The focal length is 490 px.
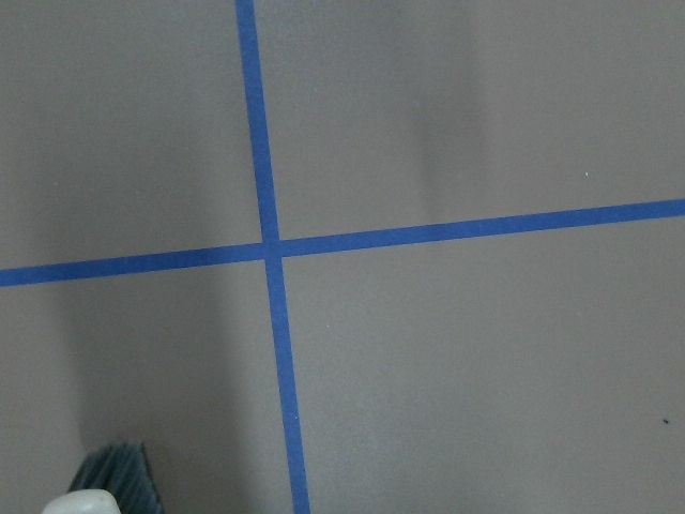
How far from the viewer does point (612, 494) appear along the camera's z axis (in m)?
0.315

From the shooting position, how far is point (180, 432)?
299 mm

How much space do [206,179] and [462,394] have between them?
0.656 feet

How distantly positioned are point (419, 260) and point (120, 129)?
7.31 inches

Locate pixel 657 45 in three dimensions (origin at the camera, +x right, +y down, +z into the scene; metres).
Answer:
(0.180, -0.121, 0.283)

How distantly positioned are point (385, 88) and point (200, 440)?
23.6 centimetres

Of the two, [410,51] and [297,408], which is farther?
[297,408]

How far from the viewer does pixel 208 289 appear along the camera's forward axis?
29.0 cm

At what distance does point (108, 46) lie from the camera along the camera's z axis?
0.271 m

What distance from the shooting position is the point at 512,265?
0.968 ft

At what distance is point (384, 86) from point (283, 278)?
4.91 inches

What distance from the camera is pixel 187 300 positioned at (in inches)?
11.41

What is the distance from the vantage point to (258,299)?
29.2 cm

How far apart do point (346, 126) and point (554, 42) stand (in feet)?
0.419

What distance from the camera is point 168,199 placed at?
0.283 m

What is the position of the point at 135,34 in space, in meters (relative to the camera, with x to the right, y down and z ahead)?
(-0.114, -0.121, 0.271)

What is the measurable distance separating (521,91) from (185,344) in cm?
24.4

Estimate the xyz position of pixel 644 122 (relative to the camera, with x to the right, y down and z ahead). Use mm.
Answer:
(176, -77, 288)

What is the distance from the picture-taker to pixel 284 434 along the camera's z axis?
0.991ft
